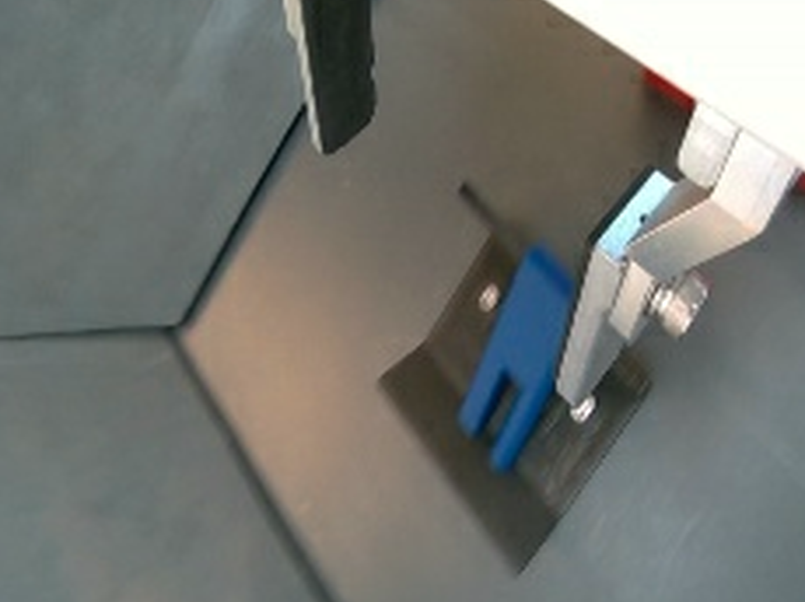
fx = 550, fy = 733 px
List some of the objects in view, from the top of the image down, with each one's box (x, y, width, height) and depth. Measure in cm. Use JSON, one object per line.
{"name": "black metal bracket", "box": [382, 238, 269, 332], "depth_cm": 31.6}
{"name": "blue plastic part", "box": [458, 245, 116, 227], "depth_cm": 28.3}

